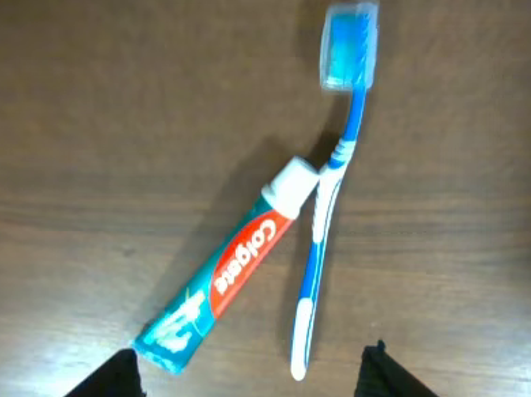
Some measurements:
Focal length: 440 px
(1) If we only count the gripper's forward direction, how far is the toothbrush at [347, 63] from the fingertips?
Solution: 13.6 cm
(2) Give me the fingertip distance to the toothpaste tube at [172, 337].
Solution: 15.7 cm
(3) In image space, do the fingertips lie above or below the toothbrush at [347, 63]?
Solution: below
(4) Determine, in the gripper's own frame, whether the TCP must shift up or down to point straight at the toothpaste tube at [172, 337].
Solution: down
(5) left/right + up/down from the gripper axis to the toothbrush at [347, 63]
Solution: 4.3 cm to the right, 4.7 cm up
